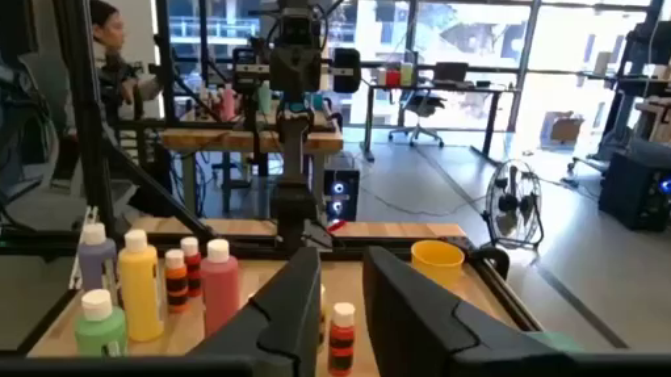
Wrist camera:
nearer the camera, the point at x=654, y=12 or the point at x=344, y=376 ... The point at x=344, y=376
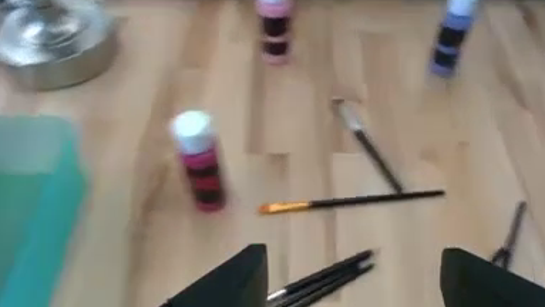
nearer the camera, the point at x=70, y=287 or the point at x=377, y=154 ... The point at x=70, y=287
